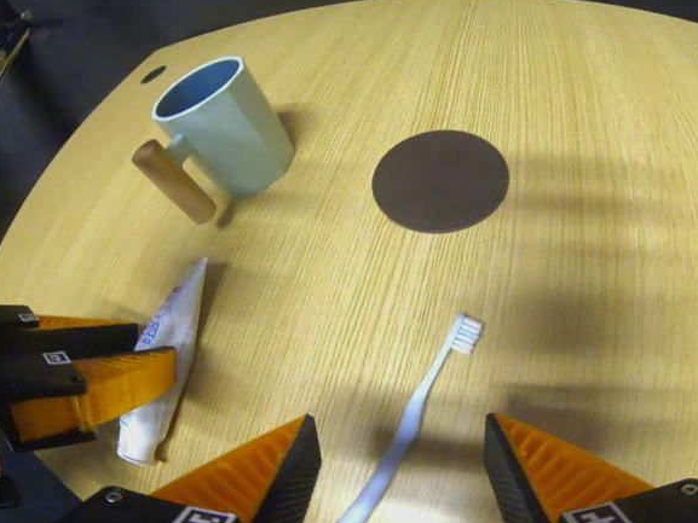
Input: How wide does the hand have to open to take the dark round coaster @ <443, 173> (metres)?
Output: 0.082m
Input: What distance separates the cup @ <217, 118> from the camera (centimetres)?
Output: 19.1cm
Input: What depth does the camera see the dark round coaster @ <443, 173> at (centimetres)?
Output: 23.0cm
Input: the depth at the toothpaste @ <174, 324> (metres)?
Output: 0.197m
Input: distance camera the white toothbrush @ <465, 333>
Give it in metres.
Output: 0.175m
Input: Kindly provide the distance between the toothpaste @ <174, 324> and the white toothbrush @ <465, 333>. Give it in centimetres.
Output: 16.3cm
